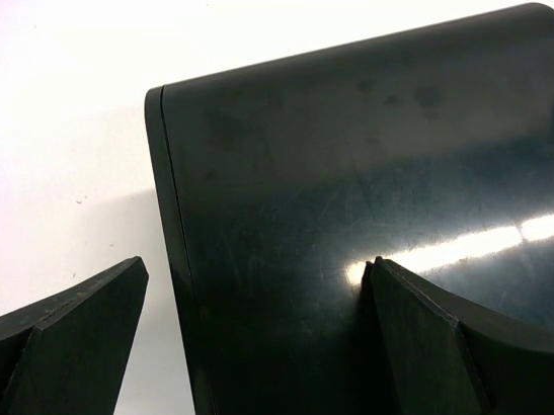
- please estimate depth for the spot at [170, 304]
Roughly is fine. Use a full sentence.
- Relative to the camera, the spot at [170, 304] sits at a depth of 0.33 m.
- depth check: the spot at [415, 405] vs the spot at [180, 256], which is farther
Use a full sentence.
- From the camera's viewpoint, the farther of the spot at [415, 405] and the spot at [180, 256] is the spot at [180, 256].
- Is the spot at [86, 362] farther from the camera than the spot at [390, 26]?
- Nope
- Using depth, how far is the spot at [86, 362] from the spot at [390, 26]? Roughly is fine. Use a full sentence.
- The direct distance between the spot at [86, 362] and the spot at [390, 26] works out to 0.38 m.
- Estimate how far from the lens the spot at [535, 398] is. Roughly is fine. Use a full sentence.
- The scene depth at the spot at [535, 398] is 0.06 m.
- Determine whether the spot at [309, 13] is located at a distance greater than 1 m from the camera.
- Nope
